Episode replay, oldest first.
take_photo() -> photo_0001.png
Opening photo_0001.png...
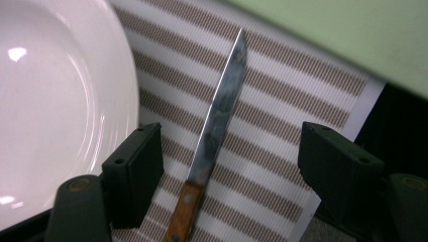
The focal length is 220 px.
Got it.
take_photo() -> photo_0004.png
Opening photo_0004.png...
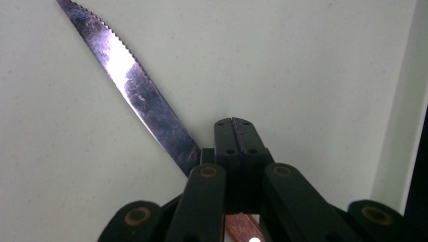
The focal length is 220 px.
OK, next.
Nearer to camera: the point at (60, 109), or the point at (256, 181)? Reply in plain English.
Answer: That's the point at (256, 181).
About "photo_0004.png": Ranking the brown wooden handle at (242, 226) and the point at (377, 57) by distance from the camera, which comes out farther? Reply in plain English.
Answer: Probably the point at (377, 57).
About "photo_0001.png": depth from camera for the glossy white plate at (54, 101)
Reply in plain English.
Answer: 169 millimetres from the camera.
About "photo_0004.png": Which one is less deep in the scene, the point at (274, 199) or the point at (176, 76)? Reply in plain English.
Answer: The point at (274, 199) is closer.
